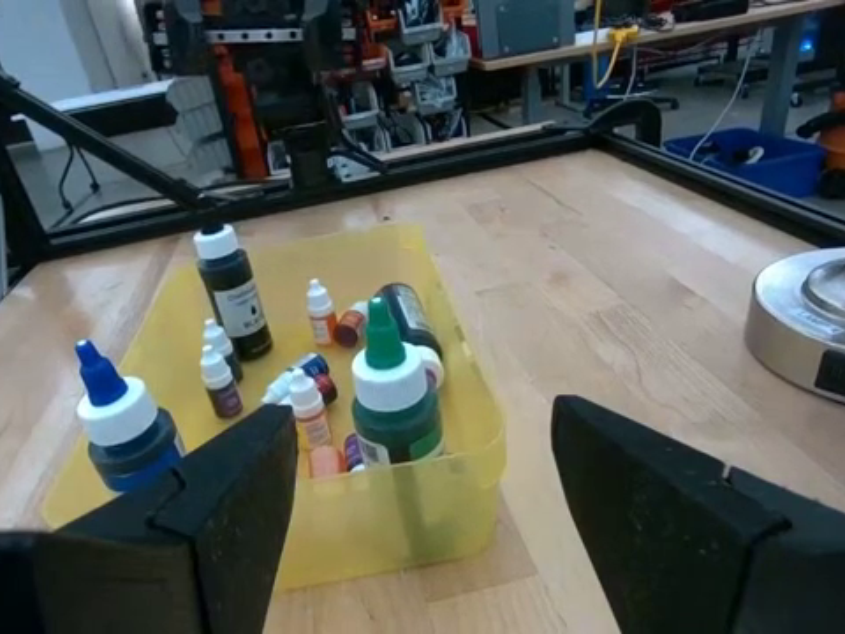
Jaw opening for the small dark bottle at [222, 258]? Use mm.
approximately 30mm
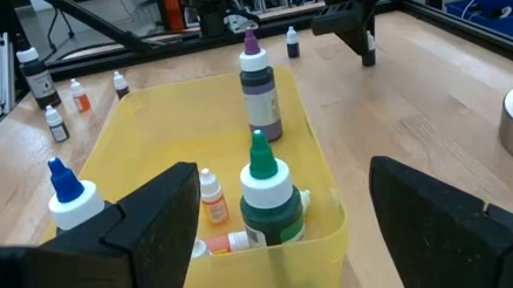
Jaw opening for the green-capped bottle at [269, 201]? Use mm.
approximately 27mm
